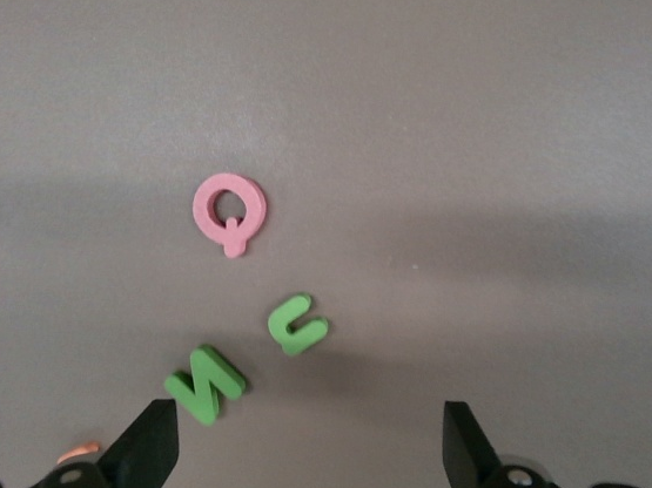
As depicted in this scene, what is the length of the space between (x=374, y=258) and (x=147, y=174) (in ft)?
0.383

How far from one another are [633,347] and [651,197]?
0.071 meters

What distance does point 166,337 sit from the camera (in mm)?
233

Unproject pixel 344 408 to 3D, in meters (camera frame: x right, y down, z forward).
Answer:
(0.010, 0.083, 0.228)

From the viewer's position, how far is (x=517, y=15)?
7.73 inches

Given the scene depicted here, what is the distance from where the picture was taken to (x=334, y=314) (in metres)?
0.222

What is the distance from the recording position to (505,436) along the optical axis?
22.1 cm

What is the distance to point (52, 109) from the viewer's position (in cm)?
22.4

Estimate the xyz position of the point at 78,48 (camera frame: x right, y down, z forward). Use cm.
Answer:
(-11.7, -9.2, 21.9)

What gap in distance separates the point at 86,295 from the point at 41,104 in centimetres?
9.5

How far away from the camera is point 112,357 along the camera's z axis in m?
0.238

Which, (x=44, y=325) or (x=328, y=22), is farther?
(x=44, y=325)

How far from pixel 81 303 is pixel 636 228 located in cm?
27.2

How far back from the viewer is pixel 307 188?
0.707 feet

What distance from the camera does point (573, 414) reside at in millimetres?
216

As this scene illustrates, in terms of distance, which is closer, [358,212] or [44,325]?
[358,212]

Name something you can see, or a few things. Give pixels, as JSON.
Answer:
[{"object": "orange scrap", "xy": [78, 452]}]
